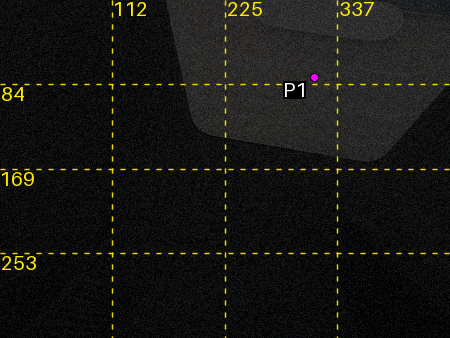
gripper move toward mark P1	right 0.061 m, up 0.019 m and forward 0.184 m
